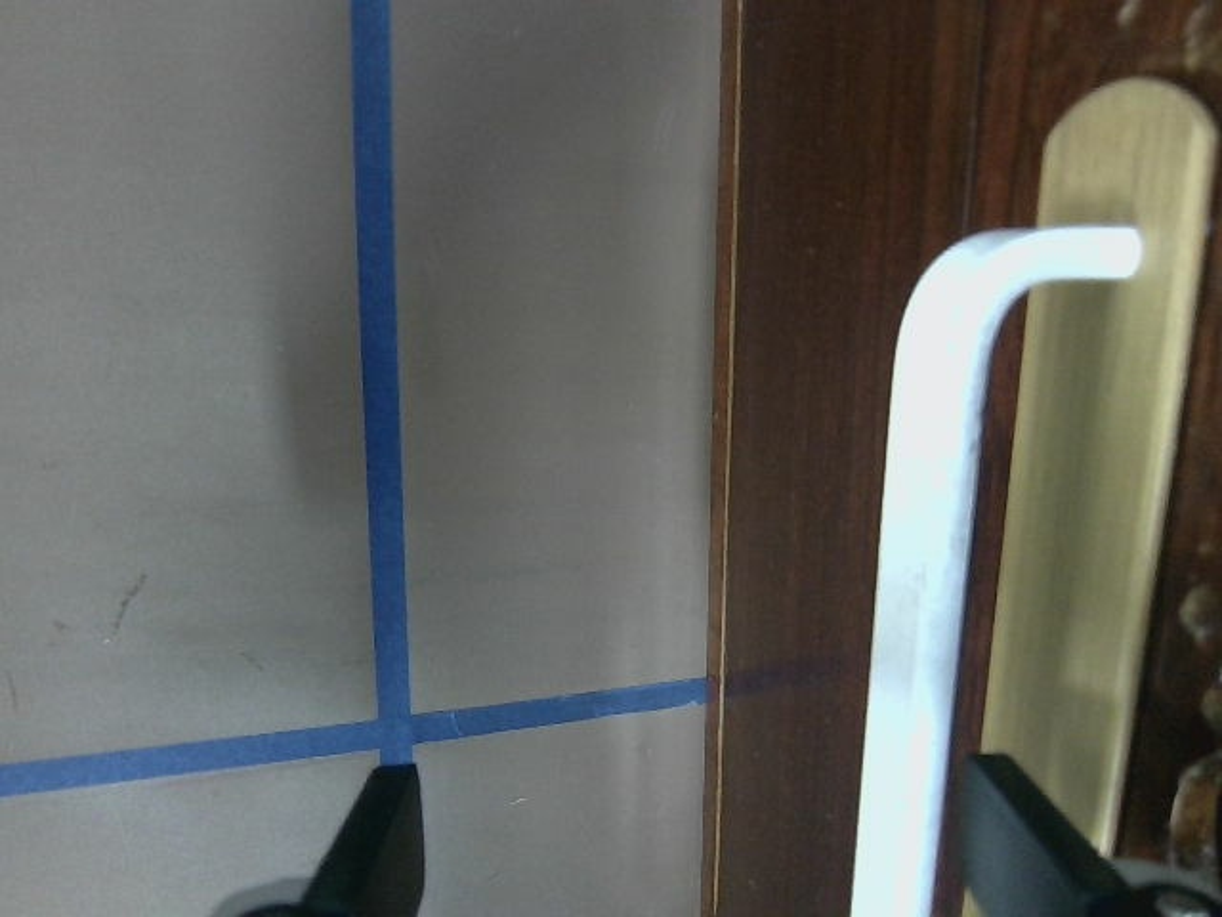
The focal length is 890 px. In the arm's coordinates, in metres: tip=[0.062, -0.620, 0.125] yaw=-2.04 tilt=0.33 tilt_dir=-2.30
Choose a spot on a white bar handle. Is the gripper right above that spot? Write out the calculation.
White bar handle: pixel (936, 572)
Spot straight below the gripper: (529, 570)
Gap right in the picture ≈ 0.030 m
Gap up in the picture ≈ 0.044 m
Picture right, in the arm's axes = (cos(yaw), sin(yaw)) = (cos(-2.04), sin(-2.04)) = (-0.452, -0.892)
Picture up, in the arm's axes = (-sin(yaw), cos(yaw)) = (0.892, -0.452)
Move = gap right × picture right + gap up × picture up = 0.030 × (-0.452, -0.892) + 0.044 × (0.892, -0.452) = (0.026, -0.047) m
Target = tip + move = (0.062, -0.620) + (0.026, -0.047) = (0.088, -0.667) m
Length of the move = √(0.026² + (-0.047)²) = 0.054 m
Lined up (within 0.02 m)? 0.054 ≥ 0.02, so no
